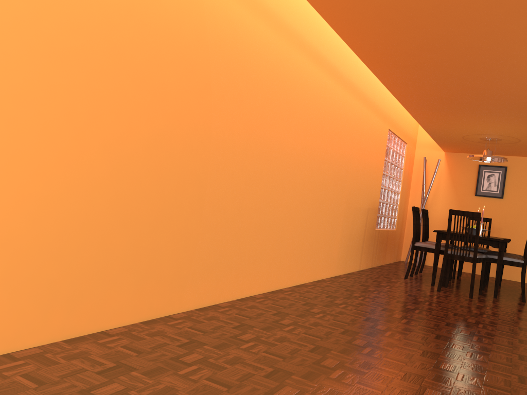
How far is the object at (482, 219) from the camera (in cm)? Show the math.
Endpoints: (483, 207), (480, 236)
Real size ≈ 30.3 cm
Size in pixels = √((483 - 480)² + (236 - 207)²) = 29 px
Focal length ≈ 460 px
Distance from the camera = focal length · real size / size in pixels = 460 · 30.3 / 29 = 480.6 cm
